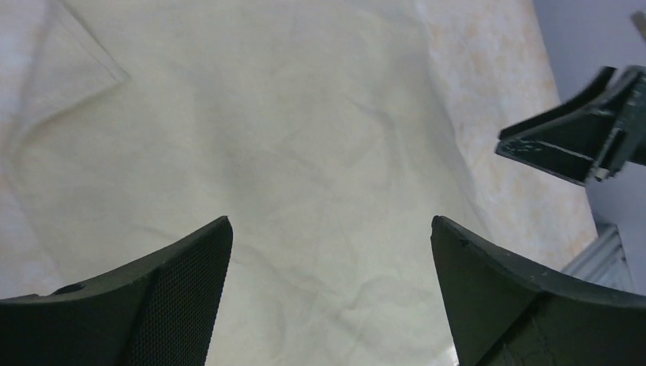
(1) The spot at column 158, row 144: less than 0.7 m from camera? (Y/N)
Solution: Y.
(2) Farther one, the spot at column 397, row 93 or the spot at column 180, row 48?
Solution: The spot at column 397, row 93.
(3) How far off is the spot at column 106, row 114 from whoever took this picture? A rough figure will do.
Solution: 0.30 m.
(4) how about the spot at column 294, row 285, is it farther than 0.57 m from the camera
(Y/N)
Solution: N.
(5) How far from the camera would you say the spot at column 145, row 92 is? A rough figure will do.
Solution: 0.31 m.
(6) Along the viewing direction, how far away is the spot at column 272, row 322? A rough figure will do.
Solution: 0.35 m.
